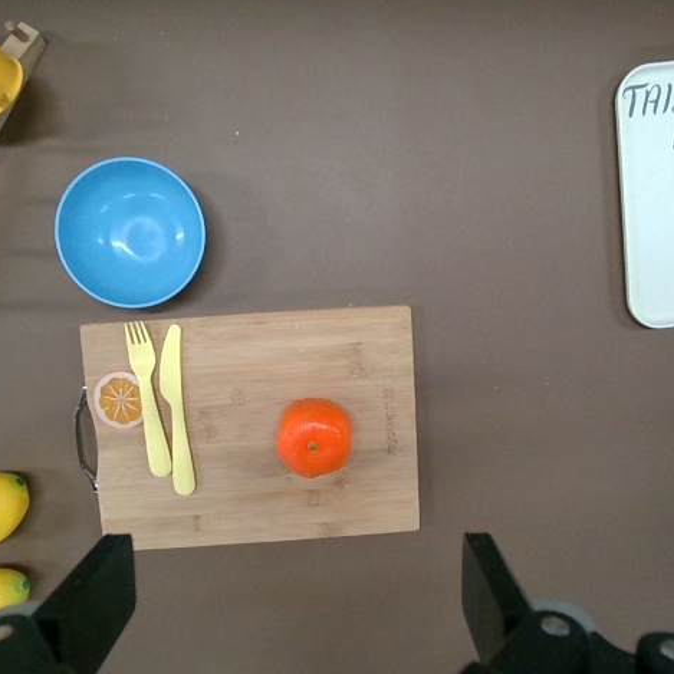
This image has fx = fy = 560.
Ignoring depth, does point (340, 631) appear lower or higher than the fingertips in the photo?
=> In the photo, point (340, 631) appears lower than the fingertips.
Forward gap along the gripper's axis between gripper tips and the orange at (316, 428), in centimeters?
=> The orange at (316, 428) is 34.1 centimeters ahead.
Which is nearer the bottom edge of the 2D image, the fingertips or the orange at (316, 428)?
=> The fingertips are closer to the bottom edge than the orange at (316, 428).
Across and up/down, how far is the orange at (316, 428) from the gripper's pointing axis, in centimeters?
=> It's 0.7 centimeters left and 5.3 centimeters down.
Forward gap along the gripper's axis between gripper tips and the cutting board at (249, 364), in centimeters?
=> The cutting board at (249, 364) is 39.5 centimeters ahead.
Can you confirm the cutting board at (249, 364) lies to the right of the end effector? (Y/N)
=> N
